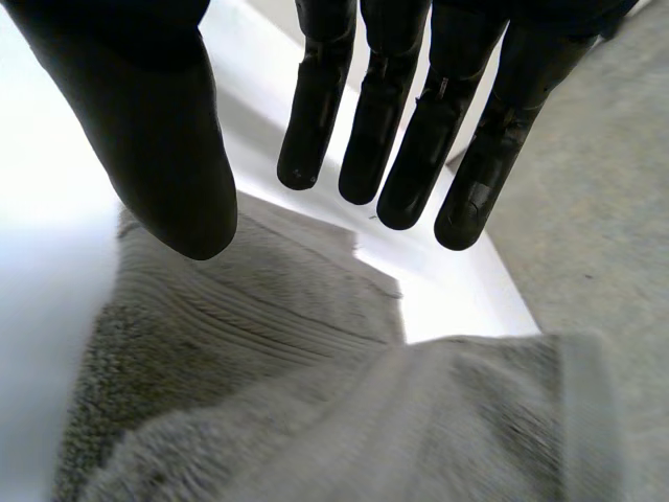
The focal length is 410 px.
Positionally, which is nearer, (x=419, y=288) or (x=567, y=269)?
(x=419, y=288)

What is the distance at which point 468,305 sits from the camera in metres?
0.481

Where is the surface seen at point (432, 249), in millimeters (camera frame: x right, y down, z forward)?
(123, 2, 500)

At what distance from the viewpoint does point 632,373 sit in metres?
0.535

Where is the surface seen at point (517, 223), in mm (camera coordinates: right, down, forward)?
(330, -43, 724)

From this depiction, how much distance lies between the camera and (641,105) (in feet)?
2.097

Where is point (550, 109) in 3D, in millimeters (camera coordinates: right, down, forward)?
(405, -255, 754)

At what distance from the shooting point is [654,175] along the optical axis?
1.946 feet

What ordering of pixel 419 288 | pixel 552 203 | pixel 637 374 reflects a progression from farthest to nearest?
pixel 552 203
pixel 637 374
pixel 419 288

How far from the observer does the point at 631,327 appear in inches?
21.74

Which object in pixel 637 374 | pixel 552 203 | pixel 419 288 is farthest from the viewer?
pixel 552 203

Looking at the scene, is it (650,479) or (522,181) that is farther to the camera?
(522,181)

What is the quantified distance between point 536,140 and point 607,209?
19.4 cm

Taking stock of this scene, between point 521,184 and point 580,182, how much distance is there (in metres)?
0.101

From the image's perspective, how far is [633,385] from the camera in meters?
0.530

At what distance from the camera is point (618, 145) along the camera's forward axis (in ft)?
2.111

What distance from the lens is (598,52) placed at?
2.366 ft

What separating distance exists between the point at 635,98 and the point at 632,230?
225mm

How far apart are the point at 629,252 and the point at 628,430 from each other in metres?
0.239

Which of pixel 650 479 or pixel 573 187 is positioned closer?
pixel 650 479

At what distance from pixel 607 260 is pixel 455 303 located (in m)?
0.309

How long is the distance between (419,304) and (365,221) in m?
0.097

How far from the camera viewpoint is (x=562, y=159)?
0.704m
